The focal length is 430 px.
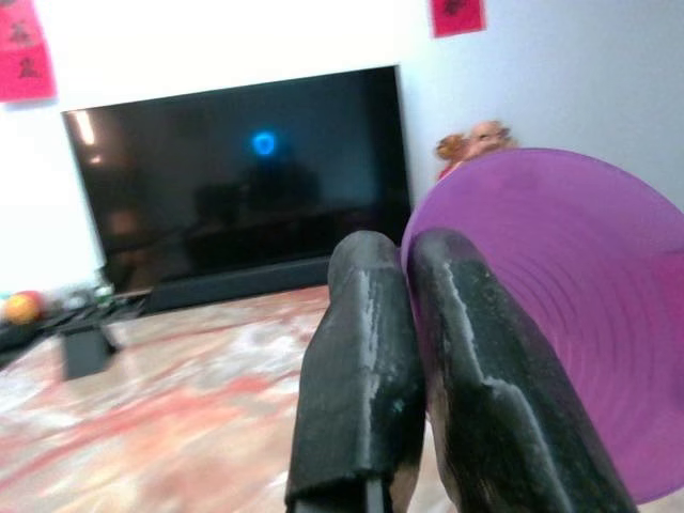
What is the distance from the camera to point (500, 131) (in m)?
1.340

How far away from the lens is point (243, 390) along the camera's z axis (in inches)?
20.44

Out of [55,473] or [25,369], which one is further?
[25,369]

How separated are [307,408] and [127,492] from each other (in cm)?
41.2

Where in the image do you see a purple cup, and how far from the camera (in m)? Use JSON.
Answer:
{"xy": [556, 322], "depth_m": 0.126}

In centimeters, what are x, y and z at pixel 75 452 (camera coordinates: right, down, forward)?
(-27.4, 20.4, 44.6)

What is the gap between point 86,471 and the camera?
413mm

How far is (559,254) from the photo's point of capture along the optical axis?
0.120 metres

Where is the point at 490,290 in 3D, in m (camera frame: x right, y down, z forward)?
(0.024, 0.006, 0.068)

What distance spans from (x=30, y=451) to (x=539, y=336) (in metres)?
0.572

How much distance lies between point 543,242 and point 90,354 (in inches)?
27.01

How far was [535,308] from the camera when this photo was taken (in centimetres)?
12.8

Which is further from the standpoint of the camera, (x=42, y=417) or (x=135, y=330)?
(x=135, y=330)

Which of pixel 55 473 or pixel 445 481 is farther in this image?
pixel 55 473

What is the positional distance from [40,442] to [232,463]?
243mm

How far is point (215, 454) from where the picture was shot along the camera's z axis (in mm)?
410

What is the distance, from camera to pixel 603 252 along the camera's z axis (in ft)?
0.377

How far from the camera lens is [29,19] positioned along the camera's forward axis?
1310mm
